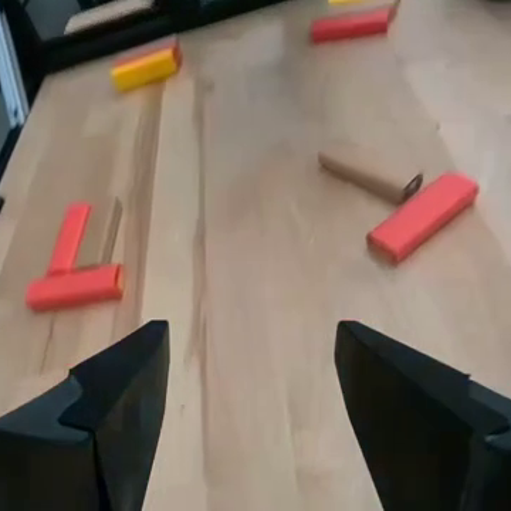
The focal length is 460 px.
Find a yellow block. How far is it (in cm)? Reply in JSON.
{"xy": [149, 68], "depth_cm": 51.4}
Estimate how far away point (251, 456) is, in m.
0.240
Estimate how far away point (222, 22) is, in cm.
57.2
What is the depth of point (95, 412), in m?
0.062
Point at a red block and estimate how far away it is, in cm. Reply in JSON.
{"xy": [443, 199], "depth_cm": 29.1}
